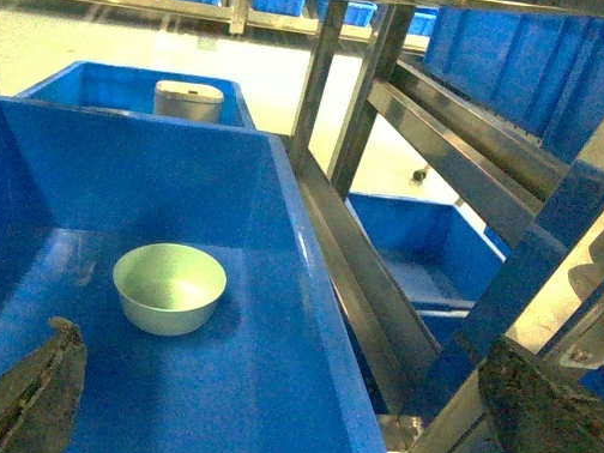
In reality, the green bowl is 11.5 cm wide.
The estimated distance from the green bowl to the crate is 31.2 cm.
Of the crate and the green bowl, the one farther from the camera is the green bowl.
